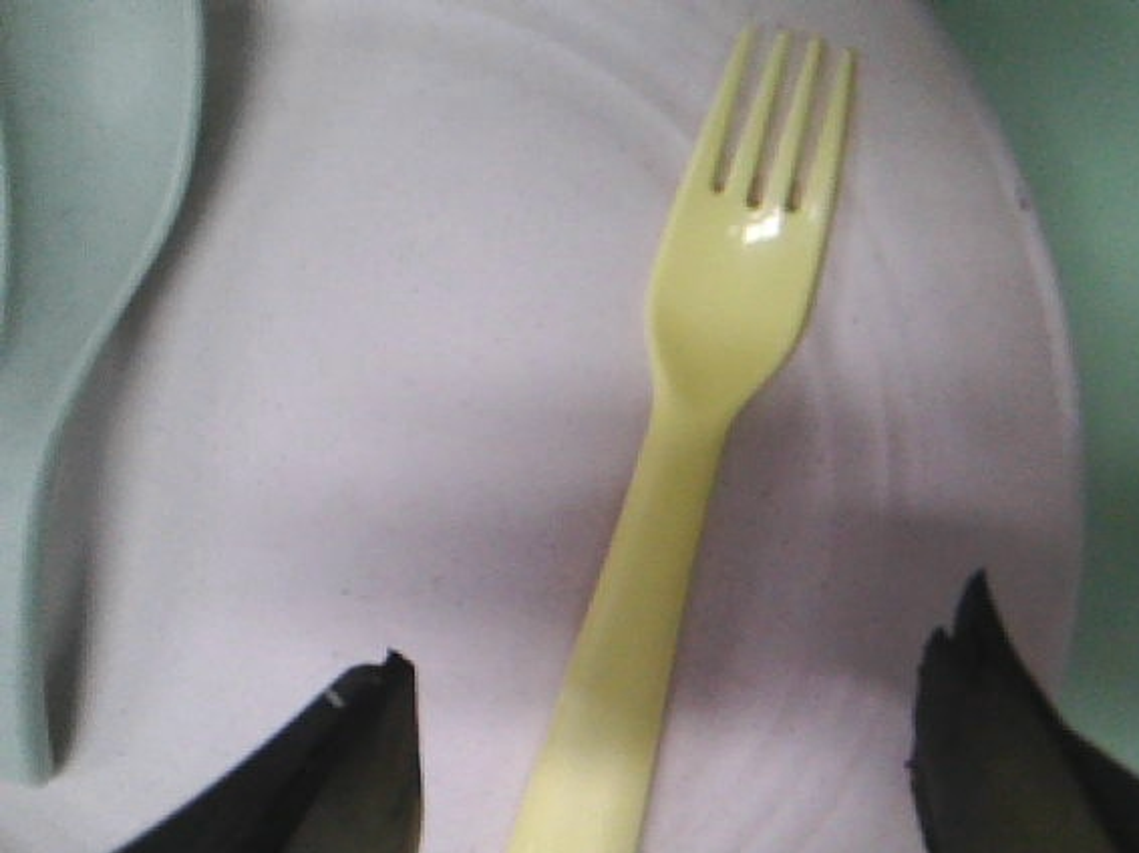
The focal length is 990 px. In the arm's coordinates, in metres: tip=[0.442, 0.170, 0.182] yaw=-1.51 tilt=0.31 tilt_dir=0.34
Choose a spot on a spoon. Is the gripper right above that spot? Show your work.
Spoon: pixel (101, 79)
Where the gripper would land: (687, 627)
Error right in the picture ≈ -0.084 m
Error up in the picture ≈ 0.089 m
Picture right, in the arm's axes = (cos(yaw), sin(yaw)) = (cos(-1.51), sin(-1.51)) = (0.061, -0.998)
Picture up, in the arm's axes = (-sin(yaw), cos(yaw)) = (0.998, 0.061)
Move = error right · picture right + error up · picture up = -0.084 · (0.061, -0.998) + 0.089 · (0.998, 0.061) = (0.084, 0.089) m
Target = tip + move = (0.442, 0.170) + (0.084, 0.089) = (0.526, 0.259) m
Distance to move = √(0.084² + 0.089²) = 0.122 m
Lined up (within 0.02 m)? 0.122 ≥ 0.02, so no
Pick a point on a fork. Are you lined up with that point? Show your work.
Fork: pixel (739, 260)
Where the gripper would land: (687, 627)
Error right in the picture ≈ 0.011 m
Error up in the picture ≈ 0.061 m
Picture right, in the arm's axes = (cos(yaw), sin(yaw)) = (cos(-1.51), sin(-1.51)) = (0.061, -0.998)
Picture up, in the arm's axes = (-sin(yaw), cos(yaw)) = (0.998, 0.061)
Move = error right · picture right + error up · picture up = 0.011 · (0.061, -0.998) + 0.061 · (0.998, 0.061) = (0.062, -0.007) m
Target = tip + move = (0.442, 0.170) + (0.062, -0.007) = (0.504, 0.163) m
Distance to move = √(0.062² + (-0.007)²) = 0.062 m
Lined up (within 0.02 m)? 0.062 ≥ 0.02, so no
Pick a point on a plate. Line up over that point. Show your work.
Plate: pixel (377, 427)
Where the gripper would land: (687, 627)
Error right in the picture ≈ -0.052 m
Error up in the picture ≈ 0.035 m
Picture right, in the arm's axes = (cos(yaw), sin(yaw)) = (cos(-1.51), sin(-1.51)) = (0.061, -0.998)
Picture up, in the arm's axes = (-sin(yaw), cos(yaw)) = (0.998, 0.061)
Move = error right · picture right + error up · picture up = -0.052 · (0.061, -0.998) + 0.035 · (0.998, 0.061) = (0.032, 0.054) m
Target = tip + move = (0.442, 0.170) + (0.032, 0.054) = (0.474, 0.224) m
Distance to move = √(0.032² + 0.054²) = 0.063 m
Lined up to begin with (within 0.02 m)? 0.063 ≥ 0.02, so no
